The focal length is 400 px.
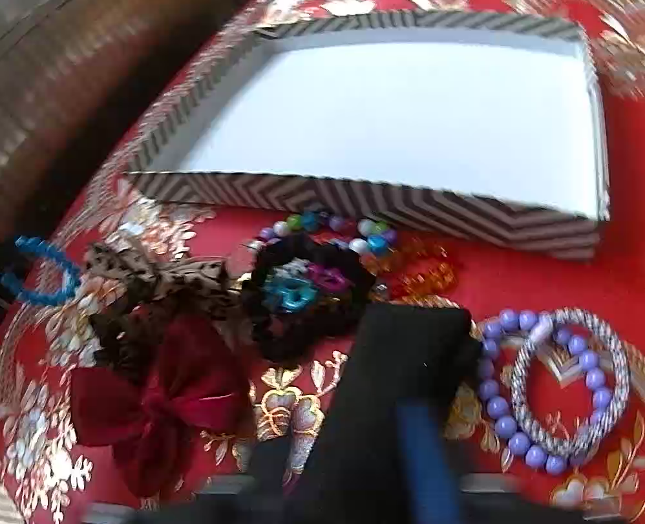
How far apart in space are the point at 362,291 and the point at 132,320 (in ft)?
0.454

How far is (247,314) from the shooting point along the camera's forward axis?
0.642 feet

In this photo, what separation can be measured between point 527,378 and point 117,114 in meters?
0.633

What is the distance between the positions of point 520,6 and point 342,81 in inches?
8.63

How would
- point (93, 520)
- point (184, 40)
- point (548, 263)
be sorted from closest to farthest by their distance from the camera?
point (93, 520) → point (548, 263) → point (184, 40)

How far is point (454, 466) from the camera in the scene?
0.080 meters

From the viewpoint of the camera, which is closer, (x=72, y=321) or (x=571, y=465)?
(x=571, y=465)

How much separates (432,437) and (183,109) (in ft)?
1.128

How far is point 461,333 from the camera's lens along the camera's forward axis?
0.492 feet

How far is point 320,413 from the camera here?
0.176m

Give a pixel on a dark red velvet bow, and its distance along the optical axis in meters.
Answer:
(165, 411), 0.182 meters

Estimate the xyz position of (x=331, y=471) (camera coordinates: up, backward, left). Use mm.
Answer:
(-66, -113, -2)

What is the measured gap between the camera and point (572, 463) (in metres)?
0.119

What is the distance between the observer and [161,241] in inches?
11.20

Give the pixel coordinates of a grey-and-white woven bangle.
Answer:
[570,378]

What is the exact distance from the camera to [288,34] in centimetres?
37.5

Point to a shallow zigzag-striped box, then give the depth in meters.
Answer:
[345,201], 0.210 meters

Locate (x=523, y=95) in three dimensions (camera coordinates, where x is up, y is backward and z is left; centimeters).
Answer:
(12.7, -24.8, -14.4)

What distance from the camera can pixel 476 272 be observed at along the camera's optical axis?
18.9 cm

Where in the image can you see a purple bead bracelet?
(500, 411)

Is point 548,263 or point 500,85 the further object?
point 500,85
